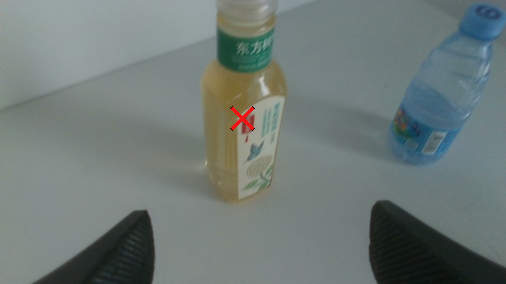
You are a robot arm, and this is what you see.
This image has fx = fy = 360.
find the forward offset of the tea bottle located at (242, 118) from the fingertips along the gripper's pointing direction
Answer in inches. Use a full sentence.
The along-axis distance from the fingertips to the tea bottle located at (242, 118) works out to 6.2 inches.
